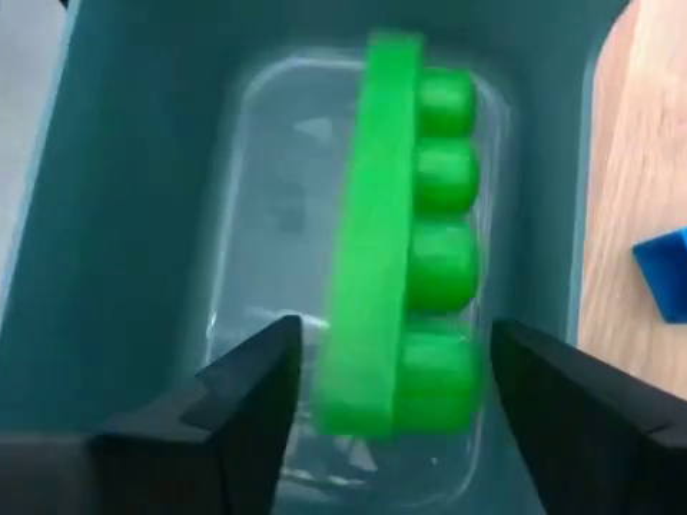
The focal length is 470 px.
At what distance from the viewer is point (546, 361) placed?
83 mm

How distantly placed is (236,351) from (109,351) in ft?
0.238

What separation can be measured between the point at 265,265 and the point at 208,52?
0.080 meters

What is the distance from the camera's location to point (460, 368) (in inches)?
4.36

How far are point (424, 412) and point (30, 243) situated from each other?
100 millimetres

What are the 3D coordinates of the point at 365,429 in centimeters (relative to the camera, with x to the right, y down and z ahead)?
(0.5, 3.8, 10.2)

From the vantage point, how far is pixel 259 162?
7.33 inches

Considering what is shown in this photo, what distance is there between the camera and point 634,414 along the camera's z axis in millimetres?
61

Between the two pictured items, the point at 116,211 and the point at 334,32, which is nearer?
the point at 116,211

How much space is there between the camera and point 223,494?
0.062m

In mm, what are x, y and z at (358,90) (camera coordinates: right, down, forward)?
(6, -66, 185)

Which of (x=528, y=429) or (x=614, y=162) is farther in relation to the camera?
(x=614, y=162)

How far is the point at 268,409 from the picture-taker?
3.11 inches

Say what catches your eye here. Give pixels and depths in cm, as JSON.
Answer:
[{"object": "long green block", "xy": [398, 258], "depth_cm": 11.2}]

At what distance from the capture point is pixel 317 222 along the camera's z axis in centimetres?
18.1

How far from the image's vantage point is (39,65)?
116.7 centimetres

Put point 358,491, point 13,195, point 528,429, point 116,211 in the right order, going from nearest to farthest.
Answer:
point 528,429 < point 116,211 < point 358,491 < point 13,195

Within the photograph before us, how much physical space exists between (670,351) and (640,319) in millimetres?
15
